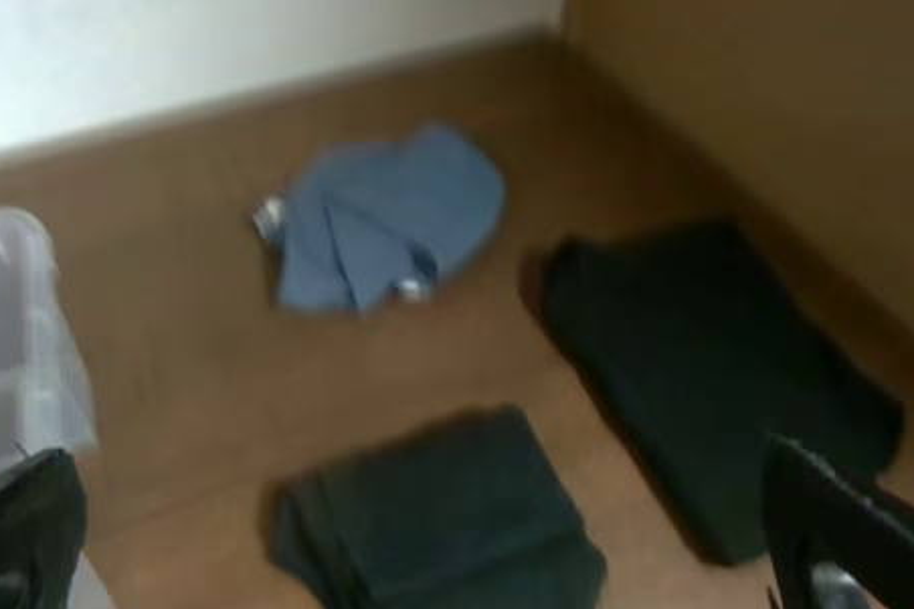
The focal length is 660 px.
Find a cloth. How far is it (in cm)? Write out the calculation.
Location: (387, 219)
Edges: (281, 248), (502, 187)
Apparent size = √((502 − 281)² + (248 − 187)²) = 229 px
Actual size ≈ 18.7 cm
Depth = focal length × actual size ÷ apparent size = 660 × 18.7 ÷ 229 = 53.9 cm
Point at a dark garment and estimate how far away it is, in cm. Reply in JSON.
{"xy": [706, 361], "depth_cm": 47.2}
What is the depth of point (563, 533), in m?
0.371
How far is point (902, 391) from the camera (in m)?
0.470
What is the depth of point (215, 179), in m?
0.608
